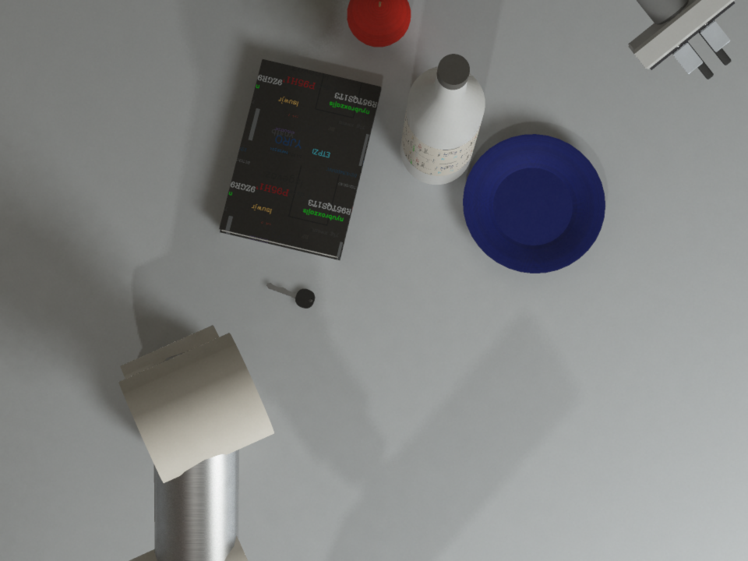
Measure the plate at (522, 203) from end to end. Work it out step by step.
Real size ≈ 14.9 cm
Endpoints: (463, 203), (605, 203)
Apparent size = 605 − 463 = 142 px
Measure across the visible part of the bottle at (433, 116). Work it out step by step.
Real size ≈ 7.4 cm
Endpoints: (406, 110), (479, 128)
Apparent size = √((479 − 406)² + (128 − 110)²) = 75 px
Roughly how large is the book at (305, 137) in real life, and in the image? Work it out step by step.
Real size ≈ 19.3 cm
Endpoints: (279, 245), (321, 72)
Apparent size = √((321 − 279)² + (245 − 72)²) = 178 px
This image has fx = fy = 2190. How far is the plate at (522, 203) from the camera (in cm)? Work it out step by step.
Depth = focal length × real size ÷ apparent size = 2190 × 14.9 ÷ 142 = 229.8 cm
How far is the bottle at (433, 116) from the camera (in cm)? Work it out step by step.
Depth = focal length × real size ÷ apparent size = 2190 × 7.4 ÷ 75 = 216.1 cm
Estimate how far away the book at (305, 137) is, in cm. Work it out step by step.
Depth = focal length × real size ÷ apparent size = 2190 × 19.3 ÷ 178 = 237.5 cm
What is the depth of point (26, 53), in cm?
233.2
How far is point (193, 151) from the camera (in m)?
2.317
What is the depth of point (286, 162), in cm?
230.0
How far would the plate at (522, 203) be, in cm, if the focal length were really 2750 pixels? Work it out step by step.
Depth = focal length × real size ÷ apparent size = 2750 × 14.9 ÷ 142 = 288.6 cm
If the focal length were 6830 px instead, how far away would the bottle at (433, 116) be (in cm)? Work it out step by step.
Depth = focal length × real size ÷ apparent size = 6830 × 7.4 ÷ 75 = 673.9 cm
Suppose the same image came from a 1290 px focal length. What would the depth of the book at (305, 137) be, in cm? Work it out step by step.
Depth = focal length × real size ÷ apparent size = 1290 × 19.3 ÷ 178 = 139.9 cm
